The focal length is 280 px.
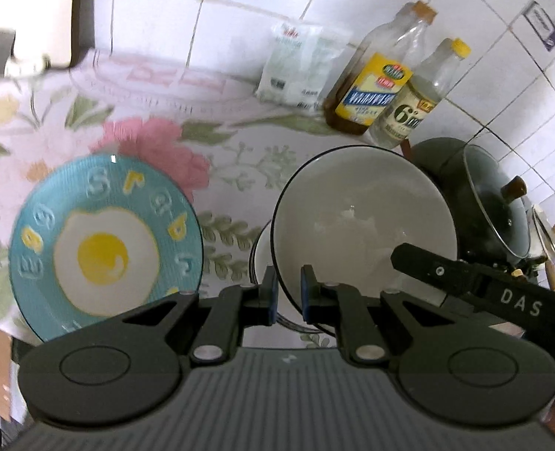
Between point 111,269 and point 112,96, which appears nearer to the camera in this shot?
point 111,269

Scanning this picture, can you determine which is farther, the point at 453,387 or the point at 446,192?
the point at 446,192

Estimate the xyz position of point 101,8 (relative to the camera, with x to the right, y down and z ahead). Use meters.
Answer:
(-0.295, -0.345, 0.274)

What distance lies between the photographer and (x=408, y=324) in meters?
0.070

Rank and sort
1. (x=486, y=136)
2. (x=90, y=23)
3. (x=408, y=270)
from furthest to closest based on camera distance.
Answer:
1. (x=486, y=136)
2. (x=90, y=23)
3. (x=408, y=270)

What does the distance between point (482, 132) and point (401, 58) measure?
335mm

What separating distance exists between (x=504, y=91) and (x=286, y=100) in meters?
0.456

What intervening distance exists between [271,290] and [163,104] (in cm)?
35.6

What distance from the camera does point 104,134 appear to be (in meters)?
0.302

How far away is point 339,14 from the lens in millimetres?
314

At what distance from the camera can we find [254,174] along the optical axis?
1.171ft

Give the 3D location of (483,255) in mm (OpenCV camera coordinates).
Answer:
(357, 59, 384)

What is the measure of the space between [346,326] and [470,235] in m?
0.442

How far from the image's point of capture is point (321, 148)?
42.0 centimetres

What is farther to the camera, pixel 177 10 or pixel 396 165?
pixel 177 10

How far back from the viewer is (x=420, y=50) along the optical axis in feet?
1.032

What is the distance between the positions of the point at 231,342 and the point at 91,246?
0.234 m

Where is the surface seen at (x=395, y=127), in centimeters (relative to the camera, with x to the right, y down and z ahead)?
(21.0, -17.2, 43.9)

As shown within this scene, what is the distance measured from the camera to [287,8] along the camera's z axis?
313 mm

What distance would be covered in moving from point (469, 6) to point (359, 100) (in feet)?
0.860

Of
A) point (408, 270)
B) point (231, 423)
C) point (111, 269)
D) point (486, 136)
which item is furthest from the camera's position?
point (486, 136)

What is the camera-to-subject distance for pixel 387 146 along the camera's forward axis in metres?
0.479

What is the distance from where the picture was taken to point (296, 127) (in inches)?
16.51
